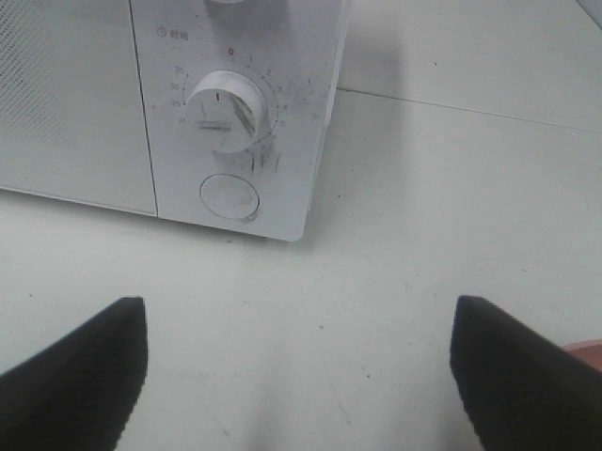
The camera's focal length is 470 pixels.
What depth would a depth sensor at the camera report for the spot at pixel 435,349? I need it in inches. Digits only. 10.8
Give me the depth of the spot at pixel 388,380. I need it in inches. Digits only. 10.1
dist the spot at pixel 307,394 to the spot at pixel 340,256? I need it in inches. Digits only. 4.0
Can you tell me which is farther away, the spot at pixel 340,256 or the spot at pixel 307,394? spot at pixel 340,256
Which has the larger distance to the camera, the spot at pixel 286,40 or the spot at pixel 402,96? spot at pixel 402,96
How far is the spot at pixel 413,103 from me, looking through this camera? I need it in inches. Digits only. 19.4
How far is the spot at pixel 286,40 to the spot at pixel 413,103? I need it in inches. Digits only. 12.2
